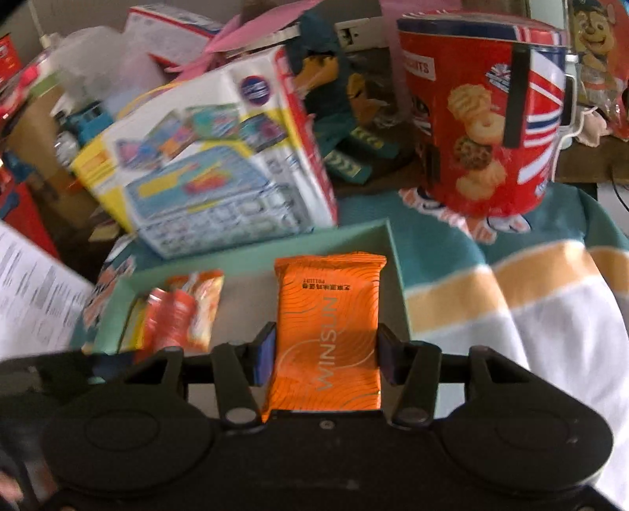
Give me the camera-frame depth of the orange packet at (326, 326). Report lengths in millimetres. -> The orange packet at (326, 326) sits about 135 millimetres away.
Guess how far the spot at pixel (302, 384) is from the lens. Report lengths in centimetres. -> 12 centimetres.
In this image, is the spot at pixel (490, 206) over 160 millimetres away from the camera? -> Yes
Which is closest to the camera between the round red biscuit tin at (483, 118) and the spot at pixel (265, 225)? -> Pretty sure it's the round red biscuit tin at (483, 118).
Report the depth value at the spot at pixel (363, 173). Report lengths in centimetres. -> The depth is 38 centimetres.
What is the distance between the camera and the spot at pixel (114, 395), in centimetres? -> Around 5 centimetres.
